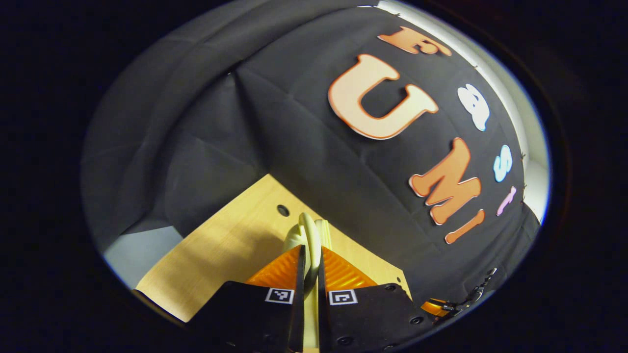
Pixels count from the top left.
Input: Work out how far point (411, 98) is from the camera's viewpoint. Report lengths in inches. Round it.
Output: 16
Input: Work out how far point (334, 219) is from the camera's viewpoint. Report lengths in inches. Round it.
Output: 30
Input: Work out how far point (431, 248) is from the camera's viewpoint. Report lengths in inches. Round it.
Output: 28
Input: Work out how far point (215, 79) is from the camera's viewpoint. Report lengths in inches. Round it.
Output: 15
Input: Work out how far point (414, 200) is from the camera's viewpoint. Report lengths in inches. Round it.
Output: 24
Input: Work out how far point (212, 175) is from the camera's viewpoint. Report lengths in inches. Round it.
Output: 25
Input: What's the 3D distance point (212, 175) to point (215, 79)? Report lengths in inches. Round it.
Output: 19
